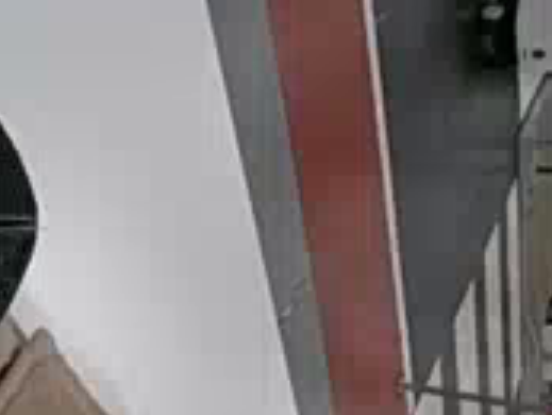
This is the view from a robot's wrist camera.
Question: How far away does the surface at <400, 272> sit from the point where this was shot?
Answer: 3.61 m

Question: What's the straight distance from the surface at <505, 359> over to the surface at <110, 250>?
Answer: 6.37 m

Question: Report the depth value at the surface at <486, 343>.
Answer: 5.54 m

